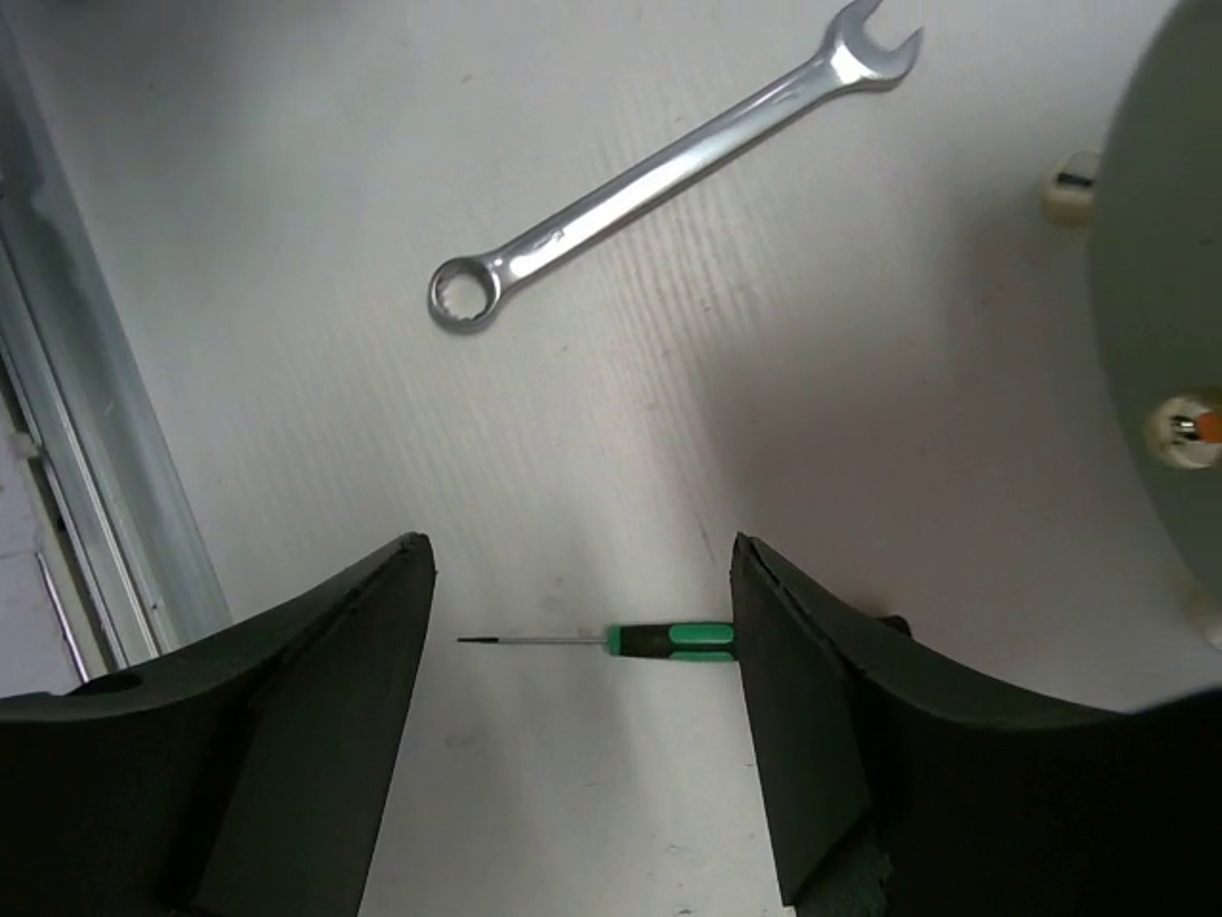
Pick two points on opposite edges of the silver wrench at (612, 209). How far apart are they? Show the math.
Actual span ≈ 17.5 cm
Edges: (437, 322), (875, 42)
Span in pixels = √((875 − 437)² + (322 − 42)²) = 520 px
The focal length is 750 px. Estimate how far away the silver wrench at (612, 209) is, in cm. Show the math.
Distance from the camera = focal length × actual span / span in pixels = 750 × 17.5 / 520 = 25.2 cm
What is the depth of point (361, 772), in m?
0.110
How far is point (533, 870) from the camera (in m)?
0.248
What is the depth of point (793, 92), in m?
0.251
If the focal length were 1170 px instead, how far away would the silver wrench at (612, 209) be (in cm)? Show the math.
Distance from the camera = focal length × actual span / span in pixels = 1170 × 17.5 / 520 = 39.4 cm
